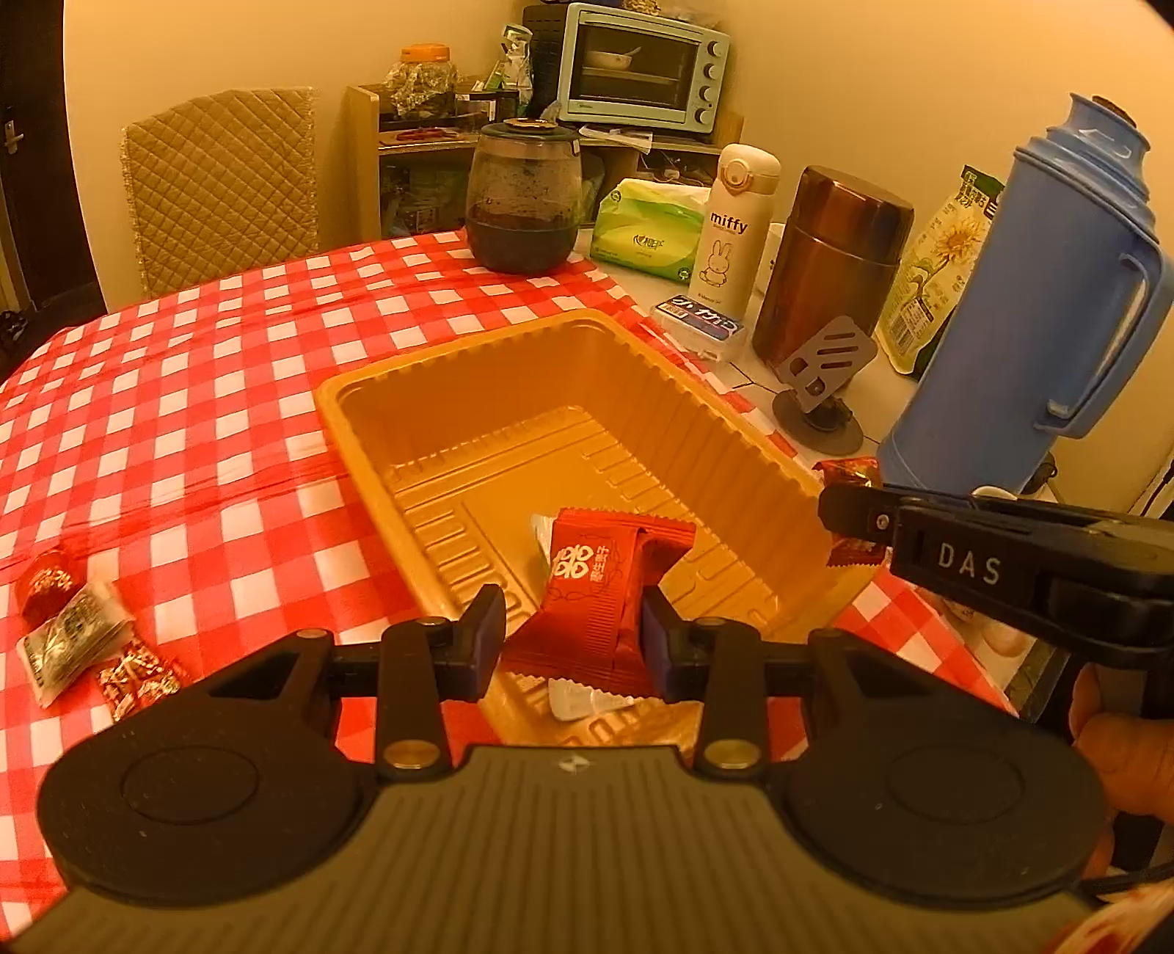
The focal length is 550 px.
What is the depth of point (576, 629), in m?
0.14
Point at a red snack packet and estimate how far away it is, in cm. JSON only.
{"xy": [585, 627], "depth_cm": 13.9}
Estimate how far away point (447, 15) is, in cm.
97.1
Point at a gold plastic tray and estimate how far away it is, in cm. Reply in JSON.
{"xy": [462, 439], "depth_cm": 36.5}
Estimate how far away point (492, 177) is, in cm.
49.8
